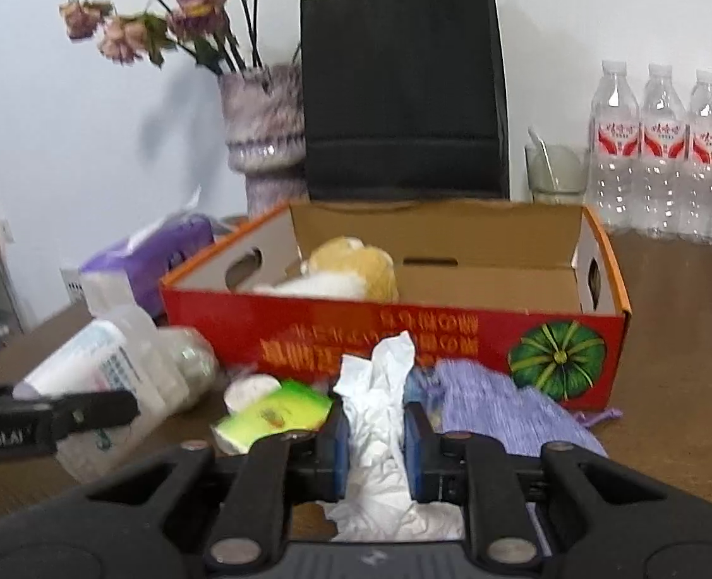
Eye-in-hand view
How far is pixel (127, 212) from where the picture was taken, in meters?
I'd estimate 0.968 meters.
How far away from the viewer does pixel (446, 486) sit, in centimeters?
It's roughly 8.9 centimeters from the lens.
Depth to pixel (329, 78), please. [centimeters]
The depth is 54.4 centimeters.
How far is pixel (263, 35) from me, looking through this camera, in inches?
Approximately 26.1 inches.
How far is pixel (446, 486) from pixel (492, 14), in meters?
About 0.502 meters apart.
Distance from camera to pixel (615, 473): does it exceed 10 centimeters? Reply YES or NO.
NO
